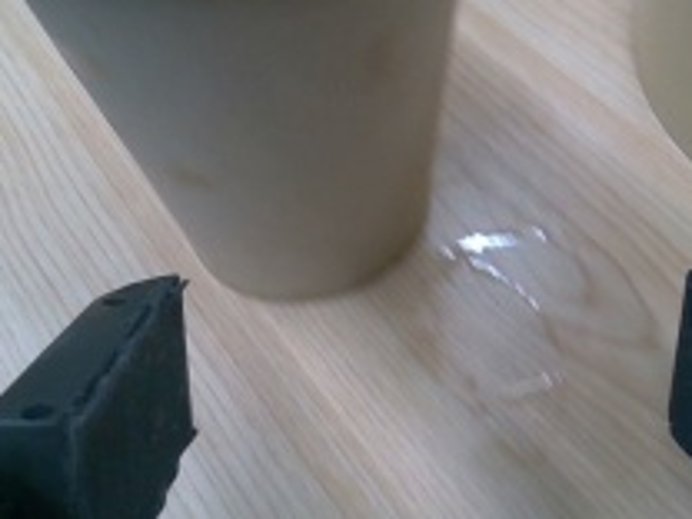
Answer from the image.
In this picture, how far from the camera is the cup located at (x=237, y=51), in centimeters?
9 cm
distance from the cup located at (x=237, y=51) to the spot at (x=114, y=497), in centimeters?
5 cm
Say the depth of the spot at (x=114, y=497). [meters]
0.07 m
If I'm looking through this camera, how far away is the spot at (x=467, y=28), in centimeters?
19 cm
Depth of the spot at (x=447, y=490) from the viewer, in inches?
5 in
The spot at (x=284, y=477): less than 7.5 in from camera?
yes
